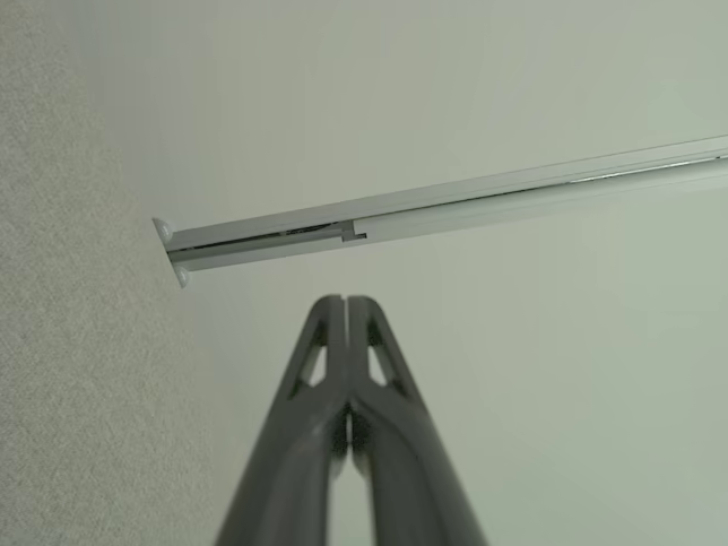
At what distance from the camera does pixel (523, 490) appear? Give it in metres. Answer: 1.056 m
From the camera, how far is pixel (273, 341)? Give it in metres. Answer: 0.847 m
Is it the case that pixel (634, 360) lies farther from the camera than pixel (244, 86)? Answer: Yes
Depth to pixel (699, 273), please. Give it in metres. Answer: 0.817 m
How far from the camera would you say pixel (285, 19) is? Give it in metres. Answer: 0.612 m
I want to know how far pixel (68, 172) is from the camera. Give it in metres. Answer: 0.288 m
